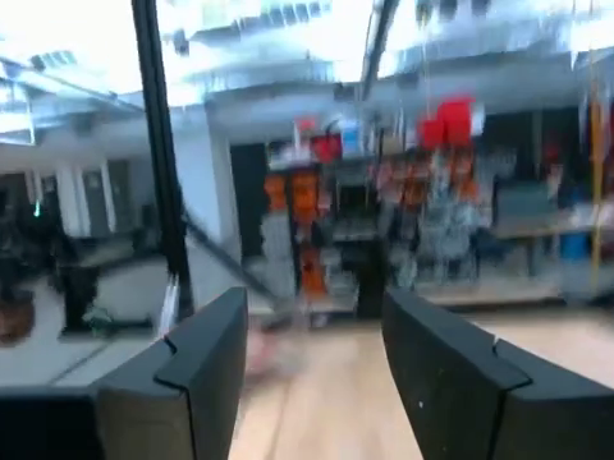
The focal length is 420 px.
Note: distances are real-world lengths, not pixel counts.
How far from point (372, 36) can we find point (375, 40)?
0.091 ft

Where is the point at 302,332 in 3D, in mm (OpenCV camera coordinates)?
(-9, 174, 695)

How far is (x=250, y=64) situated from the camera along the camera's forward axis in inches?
102.39

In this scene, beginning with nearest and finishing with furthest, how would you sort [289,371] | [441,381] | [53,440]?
[53,440], [441,381], [289,371]

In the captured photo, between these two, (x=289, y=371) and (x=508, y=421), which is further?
(x=289, y=371)

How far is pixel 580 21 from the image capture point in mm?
2549

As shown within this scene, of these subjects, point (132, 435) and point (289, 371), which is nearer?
point (132, 435)

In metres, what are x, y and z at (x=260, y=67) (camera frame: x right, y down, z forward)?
(-0.304, -1.039, 2.609)

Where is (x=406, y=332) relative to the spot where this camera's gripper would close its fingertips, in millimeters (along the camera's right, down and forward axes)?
(20, 3, -18)

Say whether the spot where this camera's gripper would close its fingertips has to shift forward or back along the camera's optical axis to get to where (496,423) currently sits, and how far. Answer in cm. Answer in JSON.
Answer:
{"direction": "back", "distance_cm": 4.8}

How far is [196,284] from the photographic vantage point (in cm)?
85.1

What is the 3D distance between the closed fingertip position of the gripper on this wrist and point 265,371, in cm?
49.7

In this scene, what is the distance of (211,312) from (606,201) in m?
3.015

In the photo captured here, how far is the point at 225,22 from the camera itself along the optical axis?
7.566 ft

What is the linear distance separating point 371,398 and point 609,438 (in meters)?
0.476

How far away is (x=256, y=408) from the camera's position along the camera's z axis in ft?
1.566

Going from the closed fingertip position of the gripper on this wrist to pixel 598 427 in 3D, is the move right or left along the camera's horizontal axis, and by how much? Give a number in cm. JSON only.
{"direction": "right", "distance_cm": 2.9}

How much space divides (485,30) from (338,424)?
8.999 feet

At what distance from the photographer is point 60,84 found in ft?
9.137

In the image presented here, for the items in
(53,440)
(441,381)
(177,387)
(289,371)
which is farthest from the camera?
(289,371)

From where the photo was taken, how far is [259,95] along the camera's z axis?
2.662 meters

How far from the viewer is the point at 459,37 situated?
2559 mm

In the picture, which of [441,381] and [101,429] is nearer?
[101,429]

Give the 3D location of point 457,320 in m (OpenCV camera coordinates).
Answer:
(0.030, 0.018, 0.085)

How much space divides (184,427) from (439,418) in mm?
48

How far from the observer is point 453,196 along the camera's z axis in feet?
7.864

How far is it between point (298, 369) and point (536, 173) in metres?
2.394
